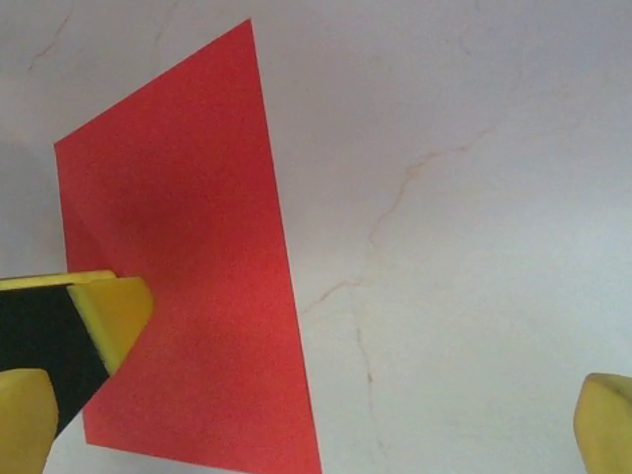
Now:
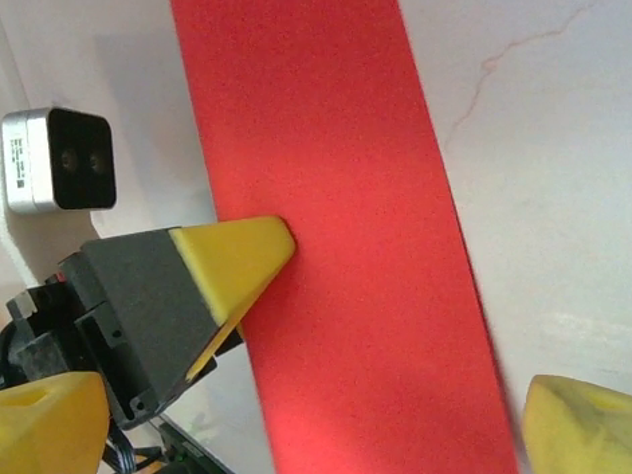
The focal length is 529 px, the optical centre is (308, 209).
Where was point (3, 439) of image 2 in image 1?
on the gripper
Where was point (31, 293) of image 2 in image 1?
moved
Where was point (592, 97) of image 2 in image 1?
[492, 197]
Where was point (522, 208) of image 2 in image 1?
[434, 293]
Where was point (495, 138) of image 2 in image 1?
[413, 232]
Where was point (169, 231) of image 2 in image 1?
moved
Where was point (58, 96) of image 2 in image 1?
out of view
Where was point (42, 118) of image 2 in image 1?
moved
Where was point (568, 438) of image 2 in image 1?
on the gripper
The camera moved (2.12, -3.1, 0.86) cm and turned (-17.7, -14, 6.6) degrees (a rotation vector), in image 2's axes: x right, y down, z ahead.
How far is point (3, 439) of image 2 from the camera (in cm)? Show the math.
Match in image 1: it moves with the camera, so can't triangulate
Estimated depth ≈ 6.7 cm
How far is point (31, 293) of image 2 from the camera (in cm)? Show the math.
Match in image 1: it moved, so can't triangulate
Estimated depth ≈ 18.5 cm
